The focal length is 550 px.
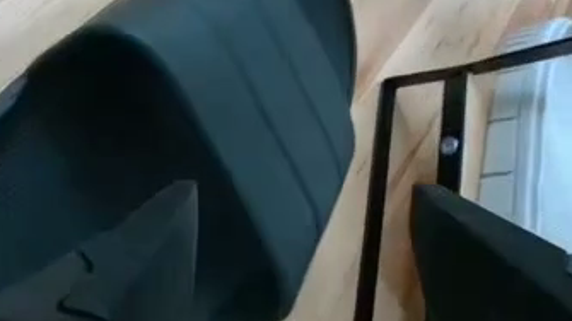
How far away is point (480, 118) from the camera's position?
9.50 inches

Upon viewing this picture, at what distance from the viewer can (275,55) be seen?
15.0 centimetres

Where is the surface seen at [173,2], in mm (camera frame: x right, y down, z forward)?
(-28, -39, 132)

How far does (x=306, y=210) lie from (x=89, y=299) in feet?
0.31

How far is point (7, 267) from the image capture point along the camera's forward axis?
136 mm

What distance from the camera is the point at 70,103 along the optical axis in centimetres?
13.9

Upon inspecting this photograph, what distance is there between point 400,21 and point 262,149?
0.18 metres

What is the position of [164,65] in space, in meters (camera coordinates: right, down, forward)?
(-0.027, -0.021, 0.121)

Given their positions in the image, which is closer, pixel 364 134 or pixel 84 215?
pixel 84 215

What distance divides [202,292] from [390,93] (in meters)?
0.15

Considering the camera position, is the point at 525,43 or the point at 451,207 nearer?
the point at 451,207

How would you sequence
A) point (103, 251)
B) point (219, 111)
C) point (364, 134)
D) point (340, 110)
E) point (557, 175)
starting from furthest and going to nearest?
point (364, 134) → point (557, 175) → point (340, 110) → point (219, 111) → point (103, 251)

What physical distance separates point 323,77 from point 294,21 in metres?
0.02

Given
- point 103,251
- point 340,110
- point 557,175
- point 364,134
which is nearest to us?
point 103,251

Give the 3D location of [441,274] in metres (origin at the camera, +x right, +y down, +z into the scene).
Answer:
(0.025, 0.018, 0.092)

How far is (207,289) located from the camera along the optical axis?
0.16m

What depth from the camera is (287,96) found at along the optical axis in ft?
0.50

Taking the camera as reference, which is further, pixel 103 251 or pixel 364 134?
pixel 364 134

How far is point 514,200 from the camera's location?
0.22 meters

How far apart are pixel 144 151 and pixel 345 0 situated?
0.353 feet

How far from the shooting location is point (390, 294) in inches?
10.55

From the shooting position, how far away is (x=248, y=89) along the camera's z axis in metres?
0.14

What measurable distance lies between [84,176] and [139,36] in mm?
47
